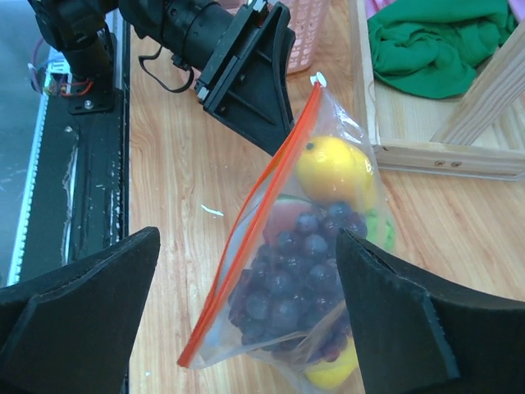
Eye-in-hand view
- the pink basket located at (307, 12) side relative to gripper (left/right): Right
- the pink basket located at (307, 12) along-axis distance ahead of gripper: 15.3 inches
